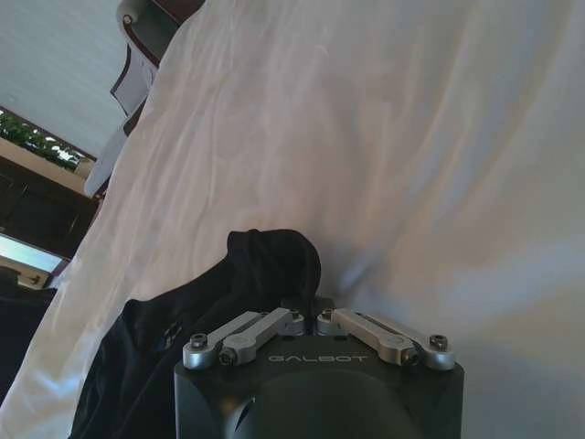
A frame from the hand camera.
How far from the camera would you say the shirt at (265,264) is?
[A] 13.4 in
[B] 19.8 in
[C] 6.1 in
[D] 9.1 in
[D]
How far from the camera would you say the surface at (65,74) is?
[A] 30.6 in
[B] 63.7 in
[C] 132.4 in
[D] 14.7 in
[C]
How far from the camera would you say the surface at (297,175) is?
[A] 4.0 in
[B] 10.7 in
[C] 6.6 in
[D] 2.5 in
[B]
How far from the camera would you say the surface at (53,218) is?
[A] 167.7 in
[B] 99.5 in
[C] 35.0 in
[D] 59.0 in
[A]
How far from the camera would you say the surface at (318,134) is?
[A] 20.4 in
[B] 37.9 in
[C] 11.0 in
[C]
How far from the camera would you say the surface at (504,279) is?
[A] 3.2 in
[B] 5.7 in
[B]
